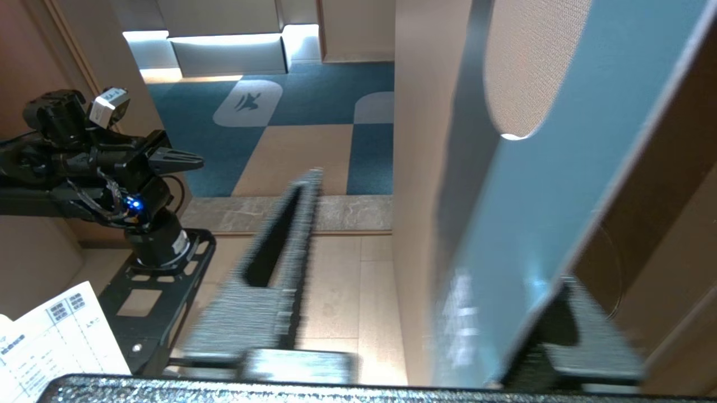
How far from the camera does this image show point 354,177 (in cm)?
168.0

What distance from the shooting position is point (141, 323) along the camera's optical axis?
0.552m

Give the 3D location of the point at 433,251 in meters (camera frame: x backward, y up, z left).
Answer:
(-0.509, -0.069, -0.104)

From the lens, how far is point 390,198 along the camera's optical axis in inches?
60.56

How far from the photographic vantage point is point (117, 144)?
50.6cm

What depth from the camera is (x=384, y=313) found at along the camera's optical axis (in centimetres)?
112.9

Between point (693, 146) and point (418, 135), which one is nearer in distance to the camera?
point (693, 146)

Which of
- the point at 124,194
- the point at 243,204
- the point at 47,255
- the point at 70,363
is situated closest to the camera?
the point at 70,363

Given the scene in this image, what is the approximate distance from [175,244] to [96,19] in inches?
35.34

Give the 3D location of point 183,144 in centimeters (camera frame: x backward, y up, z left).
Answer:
(-206.7, 33.3, 101.3)

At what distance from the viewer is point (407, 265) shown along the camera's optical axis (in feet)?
2.748

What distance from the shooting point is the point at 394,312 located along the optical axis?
1129 mm

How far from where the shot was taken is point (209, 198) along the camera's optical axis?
1.641 metres

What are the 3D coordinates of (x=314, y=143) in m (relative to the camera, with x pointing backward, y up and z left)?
(-1.964, 0.321, 0.246)

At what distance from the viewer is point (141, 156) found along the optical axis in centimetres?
50.8

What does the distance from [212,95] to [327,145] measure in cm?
123.3

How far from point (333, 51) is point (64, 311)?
119.33 inches

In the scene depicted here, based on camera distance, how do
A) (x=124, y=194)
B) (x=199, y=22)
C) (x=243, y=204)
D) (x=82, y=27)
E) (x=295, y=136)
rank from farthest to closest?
(x=199, y=22)
(x=295, y=136)
(x=243, y=204)
(x=82, y=27)
(x=124, y=194)

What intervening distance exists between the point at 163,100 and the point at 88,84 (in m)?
1.795

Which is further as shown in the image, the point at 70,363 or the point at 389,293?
the point at 389,293

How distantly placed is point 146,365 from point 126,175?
0.871 feet

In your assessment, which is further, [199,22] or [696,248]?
[199,22]

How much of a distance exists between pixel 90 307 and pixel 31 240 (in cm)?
115.0
